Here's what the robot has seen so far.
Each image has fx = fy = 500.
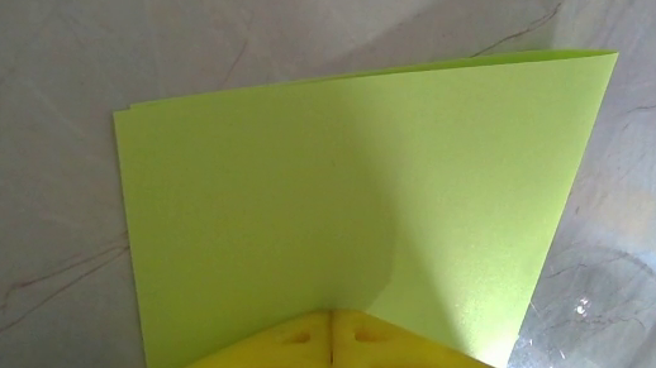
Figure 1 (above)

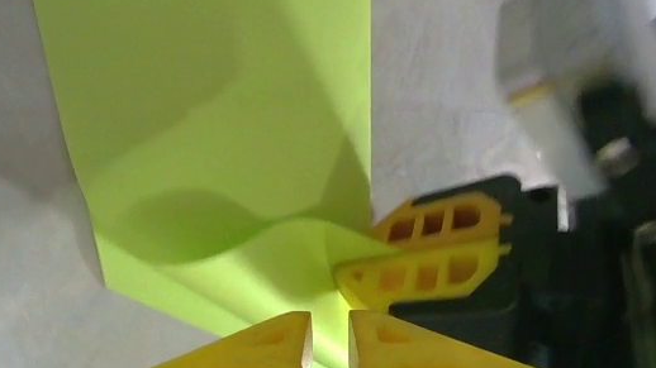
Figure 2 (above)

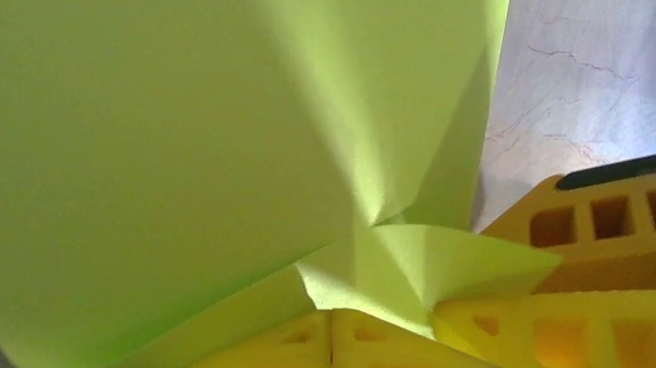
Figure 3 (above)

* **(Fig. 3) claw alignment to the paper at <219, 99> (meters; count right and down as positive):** -0.01, -0.05
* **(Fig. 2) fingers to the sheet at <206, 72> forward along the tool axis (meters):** 0.06
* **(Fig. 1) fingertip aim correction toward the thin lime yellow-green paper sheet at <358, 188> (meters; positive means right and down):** 0.00, -0.03
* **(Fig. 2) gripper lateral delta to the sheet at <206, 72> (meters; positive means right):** -0.03
